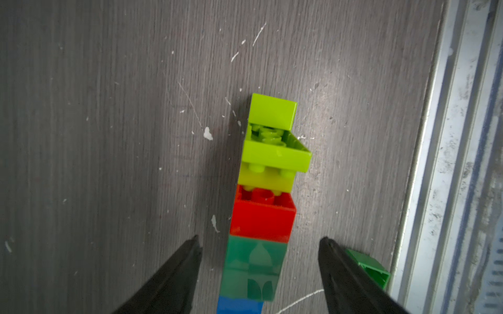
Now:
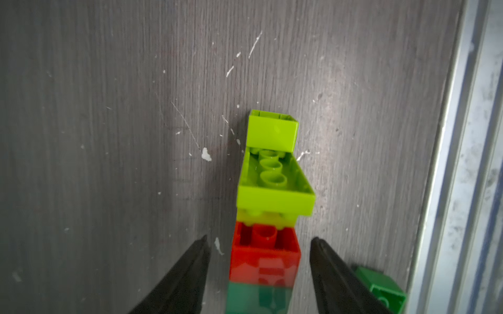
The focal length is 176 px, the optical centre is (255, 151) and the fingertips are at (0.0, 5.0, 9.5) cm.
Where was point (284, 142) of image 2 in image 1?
[283, 120]
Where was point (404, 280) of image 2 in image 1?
[389, 263]
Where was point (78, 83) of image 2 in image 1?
[88, 57]
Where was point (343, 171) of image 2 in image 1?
[335, 157]
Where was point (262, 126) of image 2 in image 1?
[263, 104]
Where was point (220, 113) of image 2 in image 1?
[224, 95]
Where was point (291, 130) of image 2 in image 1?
[290, 109]
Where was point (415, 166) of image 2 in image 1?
[400, 156]
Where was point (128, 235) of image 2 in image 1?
[126, 209]
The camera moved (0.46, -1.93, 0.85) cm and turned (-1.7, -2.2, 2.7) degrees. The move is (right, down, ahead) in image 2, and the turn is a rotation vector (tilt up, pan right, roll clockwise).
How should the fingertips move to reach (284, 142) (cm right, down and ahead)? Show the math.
Match in image 1: (283, 120)
Lens distortion: small
Without the rotation = (283, 120) rotated by (1.7, 2.2, -2.7) degrees = (289, 113)
Shift in y = 113 - 142 = -29 px
Pixels from centre = 113 - 151 = -38 px
Depth = (focal length · move down - pixels from centre · move ahead) / shift = (176 · (-1.93) - (-38) · 0.85) / (-29) = (-339.68 - (-32.3)) / (-29) = -307.38 / (-29) = 10.6 cm
Right of the camera = (x - centre x) · depth / focal length = (284 - 255) · 10.6 / 176 = 1.7 cm
Down from the camera = (y - centre y) · depth / focal length = (142 - 151) · 10.6 / 176 = -0.5 cm
From the fingertips = (right, down, depth) - fingertips = (1.7, -0.5, 10.6) - (0.0, 5.0, 9.5) = (1.7, -5.5, 1.1) cm
Between the fingers? no
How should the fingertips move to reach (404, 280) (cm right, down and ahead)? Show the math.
Match in image 1: (389, 263)
Lens distortion: small
Without the rotation = (389, 263) rotated by (1.7, 2.2, -2.7) degrees = (403, 252)
Shift in y = 252 - 280 = -28 px
Pixels from centre = 252 - 151 = 101 px
Depth = (focal length · move down - pixels from centre · move ahead) / shift = (176 · (-1.93) - 101 · 0.85) / (-28) = (-339.68 - 85.85) / (-28) = -425.53 / (-28) = 15.2 cm
Right of the camera ≈ 12.9 cm
Down from the camera ≈ 10.6 cm
From the fingertips = (right, down, depth) - fingertips = (12.9, 10.6, 15.2) - (0.0, 5.0, 9.5) = (12.9, 5.6, 5.7) cm
Between the fingers? no
